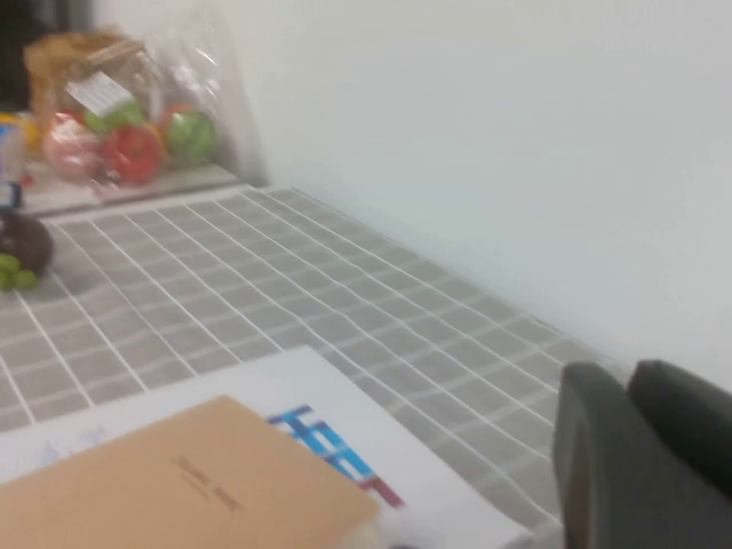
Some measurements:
Depth to point (562, 249), please.
Answer:
In camera coordinates, point (562, 249) has a depth of 57.8 centimeters.
Quick one: how much further out is point (296, 133) than point (337, 39)?
Answer:
Relative to the camera, point (296, 133) is deeper than point (337, 39) by 12.1 centimeters.
What's the 3D distance point (701, 392) to point (562, 249)?
Answer:
A straight line from point (701, 392) to point (562, 249) would be 49.4 centimeters long.
From where this photo was taken, how far away is point (182, 149)?
Answer:
The camera sees point (182, 149) at a depth of 94.7 centimeters.
Is point (714, 335) farther from the camera than point (701, 392)? Reply YES or NO.
Answer:
YES
How far away from the viewer does point (427, 172) sit?
Answer:
As far as I can tell, point (427, 172) is 68.8 centimeters from the camera.
how far away is point (714, 335) from point (296, 133)
Answer:
The distance of point (296, 133) from point (714, 335) is about 54.7 centimeters.
